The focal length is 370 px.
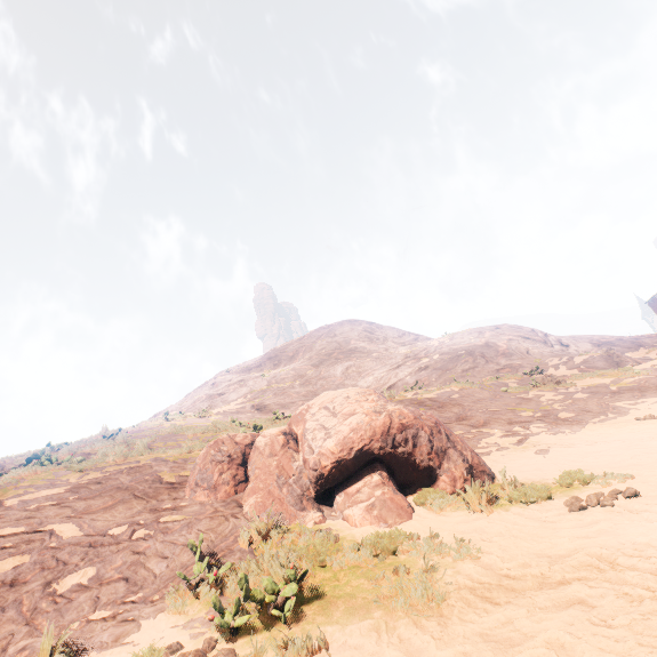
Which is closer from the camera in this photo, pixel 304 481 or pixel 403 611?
pixel 403 611

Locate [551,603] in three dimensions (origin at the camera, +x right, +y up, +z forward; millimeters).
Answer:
(1768, -2188, 2954)

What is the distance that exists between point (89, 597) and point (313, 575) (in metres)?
2.80

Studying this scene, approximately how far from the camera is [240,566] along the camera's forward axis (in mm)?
4795

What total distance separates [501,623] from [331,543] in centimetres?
271

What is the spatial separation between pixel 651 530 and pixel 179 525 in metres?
6.18

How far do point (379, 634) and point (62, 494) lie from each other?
702cm

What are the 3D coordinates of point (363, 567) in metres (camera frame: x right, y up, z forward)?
(0.42, -2.85, 4.44)

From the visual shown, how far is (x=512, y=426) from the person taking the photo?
10339mm

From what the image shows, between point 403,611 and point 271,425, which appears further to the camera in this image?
point 271,425

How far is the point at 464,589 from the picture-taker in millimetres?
3494

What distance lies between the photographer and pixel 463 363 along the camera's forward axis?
24246 mm

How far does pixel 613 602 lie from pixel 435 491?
3.65 m

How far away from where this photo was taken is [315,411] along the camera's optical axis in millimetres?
8118

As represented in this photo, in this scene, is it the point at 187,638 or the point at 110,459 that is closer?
the point at 187,638

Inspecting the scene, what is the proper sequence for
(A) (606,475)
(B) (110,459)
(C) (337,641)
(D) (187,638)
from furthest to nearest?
1. (B) (110,459)
2. (A) (606,475)
3. (D) (187,638)
4. (C) (337,641)

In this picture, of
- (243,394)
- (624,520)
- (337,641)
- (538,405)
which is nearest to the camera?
(337,641)

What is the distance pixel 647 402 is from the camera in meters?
11.9

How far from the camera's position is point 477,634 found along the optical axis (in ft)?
9.38

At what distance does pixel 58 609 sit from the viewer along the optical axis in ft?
14.7

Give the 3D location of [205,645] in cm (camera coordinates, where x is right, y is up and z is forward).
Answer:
(-114, -293, 349)

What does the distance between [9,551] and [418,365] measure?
958 inches

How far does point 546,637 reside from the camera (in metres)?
2.55
